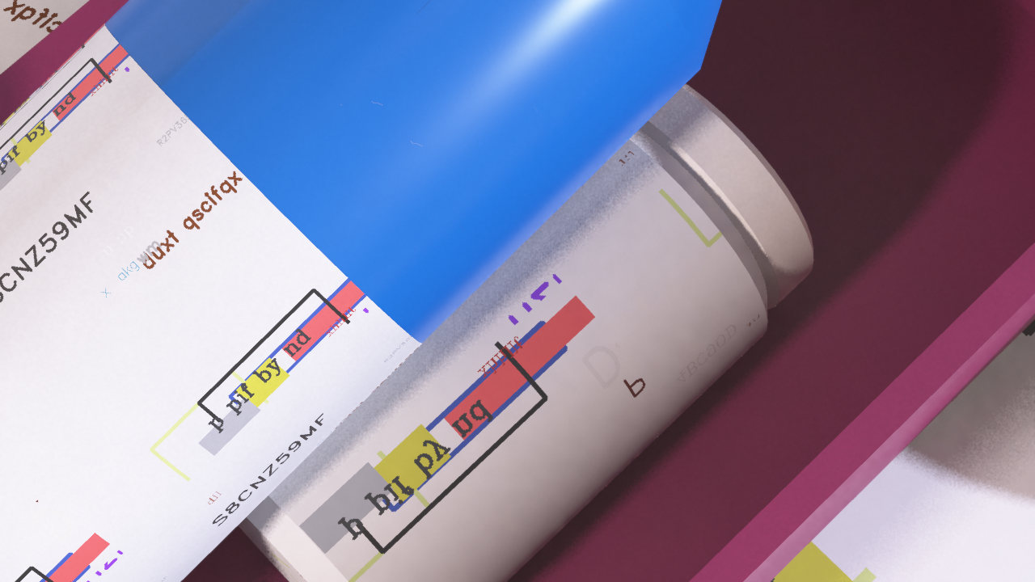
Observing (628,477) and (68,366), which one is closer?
(68,366)

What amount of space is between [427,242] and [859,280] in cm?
17.4

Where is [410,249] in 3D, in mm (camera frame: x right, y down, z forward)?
(-20, -8, 424)

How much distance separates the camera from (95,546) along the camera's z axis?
421 millimetres

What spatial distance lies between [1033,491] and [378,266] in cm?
20.8

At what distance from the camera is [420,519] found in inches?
18.92

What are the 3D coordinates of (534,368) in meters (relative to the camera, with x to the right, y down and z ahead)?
(0.004, 0.016, 0.487)

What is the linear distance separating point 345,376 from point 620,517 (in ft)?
0.442

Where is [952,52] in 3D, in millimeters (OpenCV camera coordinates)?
(110, -60, 584)

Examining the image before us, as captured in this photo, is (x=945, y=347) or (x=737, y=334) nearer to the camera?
(x=945, y=347)

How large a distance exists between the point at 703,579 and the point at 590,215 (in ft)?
0.323

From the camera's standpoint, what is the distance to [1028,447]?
55.9cm

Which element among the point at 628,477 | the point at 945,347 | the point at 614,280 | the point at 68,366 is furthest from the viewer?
the point at 628,477

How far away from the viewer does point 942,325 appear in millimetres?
564

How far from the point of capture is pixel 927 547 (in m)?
0.552

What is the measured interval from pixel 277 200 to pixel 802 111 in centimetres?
20.4

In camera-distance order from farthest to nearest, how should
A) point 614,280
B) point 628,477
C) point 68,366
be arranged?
point 628,477 > point 614,280 > point 68,366

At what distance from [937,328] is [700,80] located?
86 mm

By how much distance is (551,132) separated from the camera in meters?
0.427

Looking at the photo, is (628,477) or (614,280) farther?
(628,477)

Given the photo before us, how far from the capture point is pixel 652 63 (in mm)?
433

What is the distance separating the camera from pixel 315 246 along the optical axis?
41.6 cm

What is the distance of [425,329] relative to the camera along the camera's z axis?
17.54 inches
